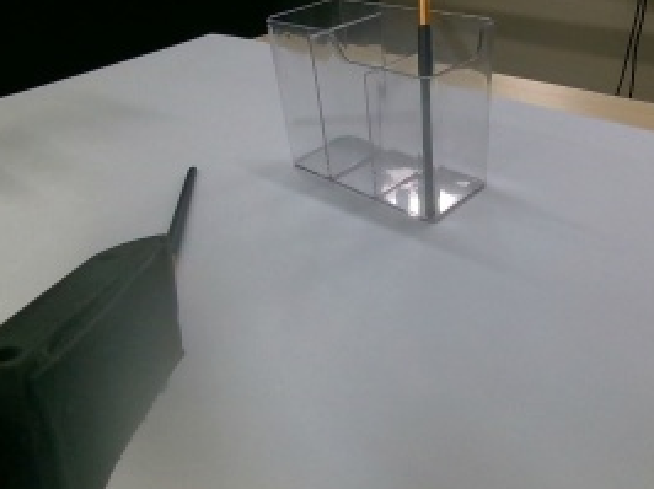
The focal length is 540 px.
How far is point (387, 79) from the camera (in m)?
0.269
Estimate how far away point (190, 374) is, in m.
0.222
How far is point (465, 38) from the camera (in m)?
0.291
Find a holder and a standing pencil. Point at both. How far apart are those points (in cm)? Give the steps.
Holder: pixel (384, 106), depth ≈ 28.0 cm
Standing pencil: pixel (424, 84), depth ≈ 25.4 cm
Offset across the image ≈ 1.9 cm
Depth offset = 28.0 − 25.4 = 2.6 cm
Total distance = √(offset across the image² + depth offset²) = √(1.9² + 2.6²) = 3.2 cm
